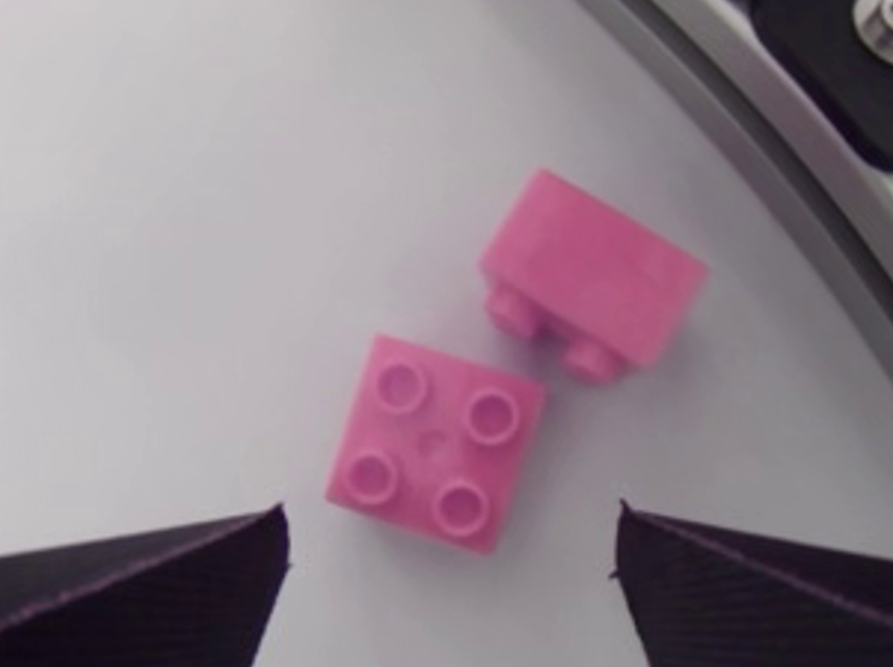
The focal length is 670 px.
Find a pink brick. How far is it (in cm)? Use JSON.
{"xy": [437, 446], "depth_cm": 11.8}
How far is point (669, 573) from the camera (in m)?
0.086
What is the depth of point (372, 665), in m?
0.130
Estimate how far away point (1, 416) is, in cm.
14.5
